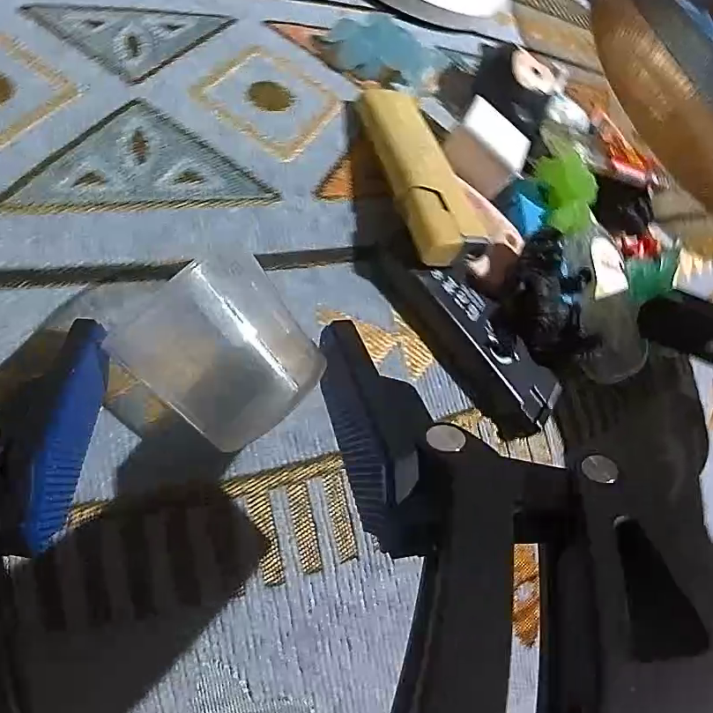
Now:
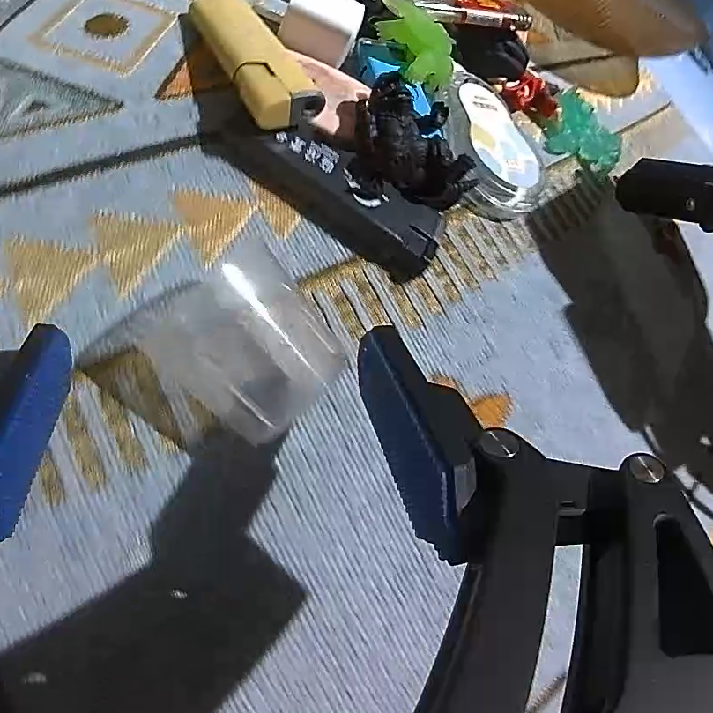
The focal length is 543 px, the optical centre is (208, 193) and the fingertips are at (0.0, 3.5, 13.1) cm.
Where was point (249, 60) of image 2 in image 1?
[423, 184]
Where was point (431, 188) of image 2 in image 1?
[559, 354]
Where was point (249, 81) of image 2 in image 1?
[422, 210]
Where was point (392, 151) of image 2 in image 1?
[539, 314]
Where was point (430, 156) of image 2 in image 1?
[569, 325]
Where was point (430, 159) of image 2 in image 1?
[568, 328]
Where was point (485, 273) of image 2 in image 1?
[574, 439]
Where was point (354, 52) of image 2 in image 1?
[509, 186]
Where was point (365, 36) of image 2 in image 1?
[522, 172]
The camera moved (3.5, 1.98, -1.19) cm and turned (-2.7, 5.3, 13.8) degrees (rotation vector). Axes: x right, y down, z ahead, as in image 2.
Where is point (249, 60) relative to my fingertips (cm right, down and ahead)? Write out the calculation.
In image 1: (423, 184)
Lens distortion: too large to triangulate
Estimated depth ≈ 17.8 cm
Right of the camera ≈ 1.4 cm
Down from the camera ≈ -4.5 cm
Offset = (right, down, depth) - fingertips = (1.4, -4.5, 17.8) - (0.0, 3.5, 13.1) = (1.4, -8.0, 4.7) cm
Between the fingers? no
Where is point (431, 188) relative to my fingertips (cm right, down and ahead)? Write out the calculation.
In image 1: (559, 354)
Lens distortion: too large to triangulate
Estimated depth ≈ 16.8 cm
Right of the camera ≈ 7.3 cm
Down from the camera ≈ -0.2 cm
Offset = (right, down, depth) - fingertips = (7.3, -0.2, 16.8) - (0.0, 3.5, 13.1) = (7.3, -3.7, 3.7) cm
Between the fingers? no
